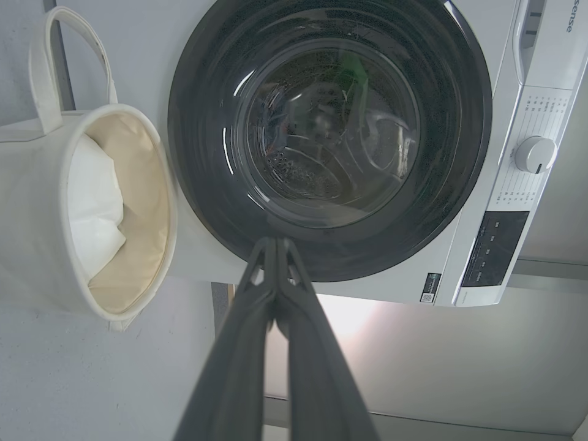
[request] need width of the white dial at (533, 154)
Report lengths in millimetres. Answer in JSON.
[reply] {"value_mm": 55}
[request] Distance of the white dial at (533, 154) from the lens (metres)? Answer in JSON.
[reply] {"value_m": 0.440}
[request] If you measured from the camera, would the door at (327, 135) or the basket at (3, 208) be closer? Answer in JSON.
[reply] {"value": "basket"}
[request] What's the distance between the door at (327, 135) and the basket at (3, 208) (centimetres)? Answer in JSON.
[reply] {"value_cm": 44.3}
